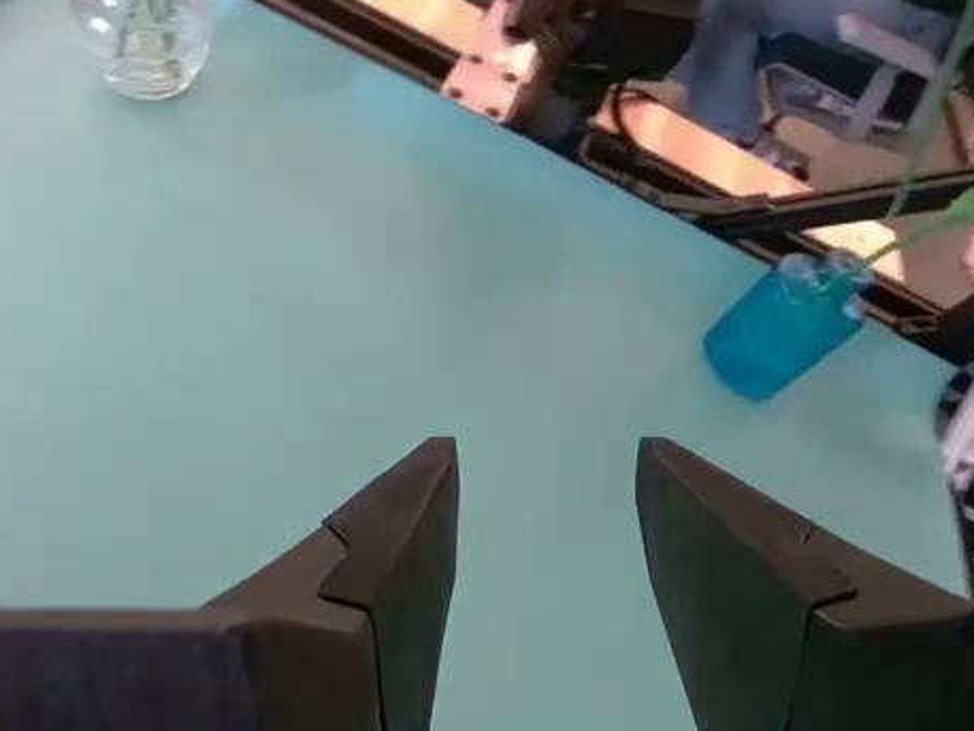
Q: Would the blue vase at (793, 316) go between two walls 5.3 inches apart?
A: Yes
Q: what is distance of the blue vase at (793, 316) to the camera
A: About 42 centimetres.
